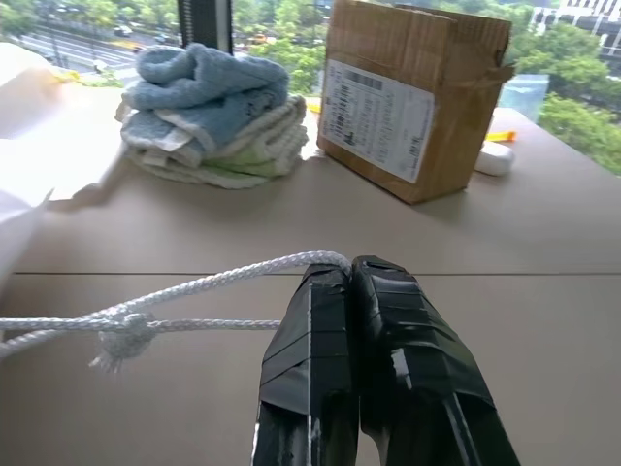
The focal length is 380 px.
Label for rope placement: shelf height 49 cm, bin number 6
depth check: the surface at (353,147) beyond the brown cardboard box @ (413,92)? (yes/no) Yes
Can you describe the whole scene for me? A black gripper reaches over a pale table, with a white braided rope at its tips. Behind it are a stack of folded cloths and a cardboard box. Through the window there are green trees and a road.
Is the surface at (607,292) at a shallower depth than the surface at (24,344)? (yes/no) No
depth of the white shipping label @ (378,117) 312mm
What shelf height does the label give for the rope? 49 cm
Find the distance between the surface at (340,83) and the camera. 332mm
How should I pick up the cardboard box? Support it from underneath with both hands, since its top looks open and its contents could shift.
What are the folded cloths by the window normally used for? They look like towels, which are normally used for drying or wiping things.
